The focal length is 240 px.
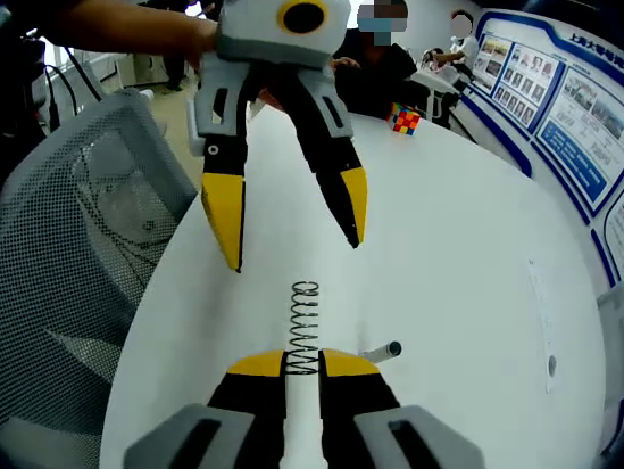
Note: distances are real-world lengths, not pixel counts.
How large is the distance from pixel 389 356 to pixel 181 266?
0.672 feet

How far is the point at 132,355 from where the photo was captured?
5.86 inches

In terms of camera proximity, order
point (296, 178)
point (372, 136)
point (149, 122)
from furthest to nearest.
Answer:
point (372, 136)
point (296, 178)
point (149, 122)

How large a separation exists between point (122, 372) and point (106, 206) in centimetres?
16.8

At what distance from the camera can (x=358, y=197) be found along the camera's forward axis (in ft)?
0.473

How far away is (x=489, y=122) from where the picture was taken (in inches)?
94.62

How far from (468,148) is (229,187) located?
729mm

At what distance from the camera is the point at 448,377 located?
18.8 centimetres

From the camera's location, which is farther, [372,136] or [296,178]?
[372,136]

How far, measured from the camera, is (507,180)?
0.528 meters

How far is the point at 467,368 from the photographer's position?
0.642ft

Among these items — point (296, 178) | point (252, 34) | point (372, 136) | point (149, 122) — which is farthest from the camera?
point (372, 136)

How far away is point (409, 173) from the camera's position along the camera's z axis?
0.392 meters

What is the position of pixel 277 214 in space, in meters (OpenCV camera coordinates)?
(-0.040, -0.023, 0.277)

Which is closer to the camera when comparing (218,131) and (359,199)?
(218,131)

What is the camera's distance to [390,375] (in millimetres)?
186

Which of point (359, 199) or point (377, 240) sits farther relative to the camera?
point (377, 240)

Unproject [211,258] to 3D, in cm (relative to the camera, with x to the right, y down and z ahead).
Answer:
(-10.1, 2.5, 22.7)

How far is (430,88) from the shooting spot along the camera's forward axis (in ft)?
5.164

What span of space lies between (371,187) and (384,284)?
0.513ft

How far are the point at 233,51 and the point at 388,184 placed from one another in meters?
0.300

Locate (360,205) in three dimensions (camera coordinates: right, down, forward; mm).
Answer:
(30, -18, 145)

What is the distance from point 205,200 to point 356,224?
87 millimetres
